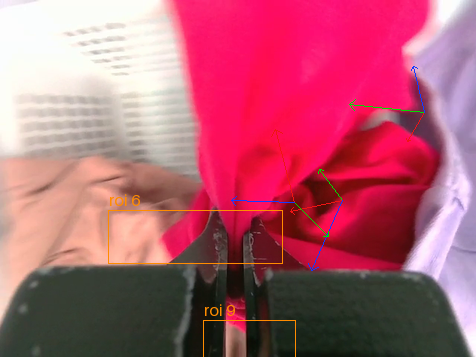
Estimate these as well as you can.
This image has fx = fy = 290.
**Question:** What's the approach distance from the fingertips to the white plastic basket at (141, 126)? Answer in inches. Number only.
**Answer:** 5.5

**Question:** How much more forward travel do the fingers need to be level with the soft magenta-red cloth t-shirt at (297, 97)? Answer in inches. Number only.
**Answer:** 1.9

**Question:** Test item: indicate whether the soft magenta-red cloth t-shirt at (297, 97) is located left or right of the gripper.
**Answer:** right

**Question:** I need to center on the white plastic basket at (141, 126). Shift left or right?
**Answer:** left

